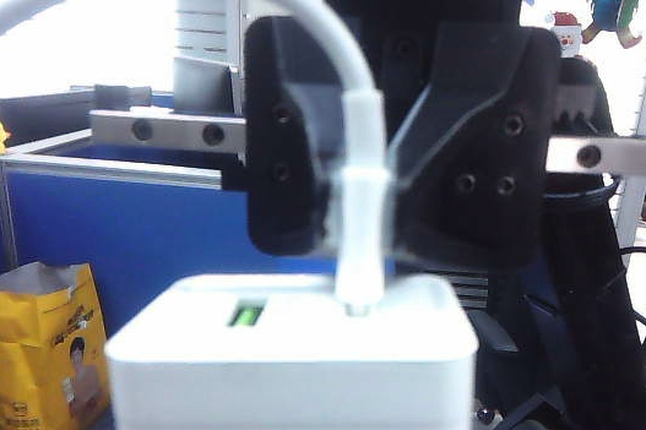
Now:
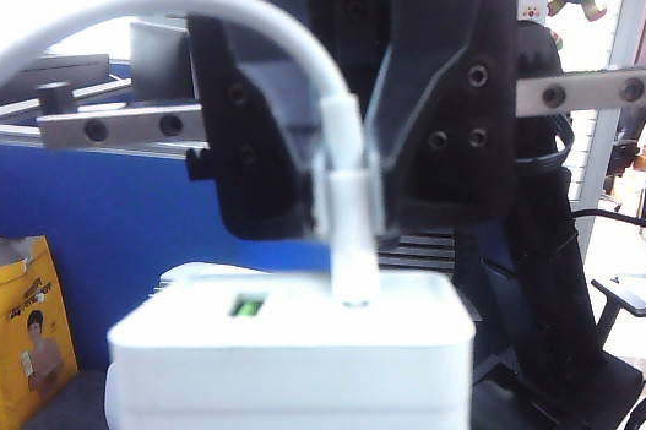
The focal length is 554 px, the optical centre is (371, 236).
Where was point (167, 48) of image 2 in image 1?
[209, 80]
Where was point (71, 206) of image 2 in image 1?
[115, 235]
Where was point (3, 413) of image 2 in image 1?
out of view
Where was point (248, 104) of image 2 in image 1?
moved
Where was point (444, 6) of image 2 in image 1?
moved
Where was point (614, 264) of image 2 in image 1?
out of view
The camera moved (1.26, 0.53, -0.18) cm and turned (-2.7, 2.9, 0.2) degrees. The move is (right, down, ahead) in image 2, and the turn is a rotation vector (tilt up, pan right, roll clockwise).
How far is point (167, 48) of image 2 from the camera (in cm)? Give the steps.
Same point in image 1: (209, 80)
Lens distortion: small
Without the rotation = (209, 80) rotated by (2.7, -2.9, -0.2) degrees = (175, 49)
Disparity in x = 175 - 167 = 8 px, too small to triangulate
Estimated depth ≈ 89.7 cm
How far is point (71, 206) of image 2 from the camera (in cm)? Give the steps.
Same point in image 1: (115, 235)
Lens distortion: small
Without the rotation = (115, 235) rotated by (2.7, -2.9, -0.2) degrees = (80, 209)
Disparity in x = 80 - 71 = 9 px, too small to triangulate
Estimated depth ≈ 82.8 cm
